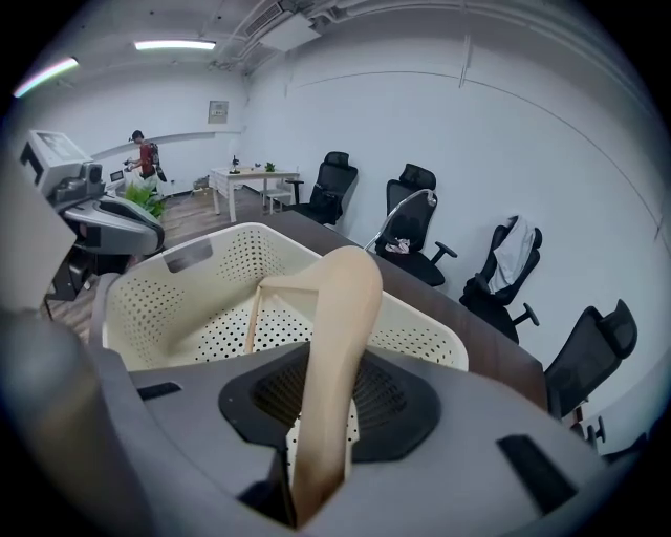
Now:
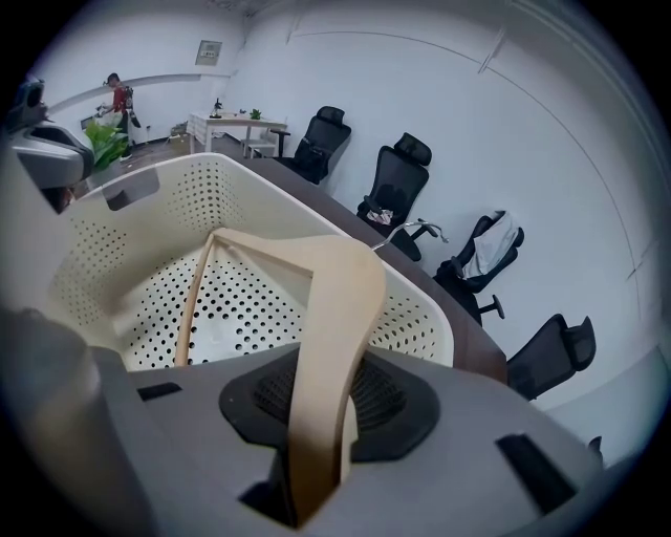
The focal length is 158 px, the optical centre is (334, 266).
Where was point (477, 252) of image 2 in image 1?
[499, 263]
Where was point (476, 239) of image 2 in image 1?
[496, 251]
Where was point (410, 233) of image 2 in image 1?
[430, 257]
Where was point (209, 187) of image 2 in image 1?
[253, 250]
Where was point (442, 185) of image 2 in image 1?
[452, 205]
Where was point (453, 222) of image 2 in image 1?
[471, 240]
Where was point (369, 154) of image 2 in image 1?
[377, 190]
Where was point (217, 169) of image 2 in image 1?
[259, 236]
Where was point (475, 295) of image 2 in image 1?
[506, 307]
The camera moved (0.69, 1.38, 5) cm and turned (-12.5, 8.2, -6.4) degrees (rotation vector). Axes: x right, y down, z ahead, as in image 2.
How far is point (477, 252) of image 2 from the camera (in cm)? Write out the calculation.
Same point in image 1: (499, 263)
Lens distortion: too large to triangulate
Estimated depth ≈ 101.2 cm
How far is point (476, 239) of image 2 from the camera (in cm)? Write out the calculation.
Same point in image 1: (496, 251)
Lens distortion: too large to triangulate
Estimated depth ≈ 98.4 cm
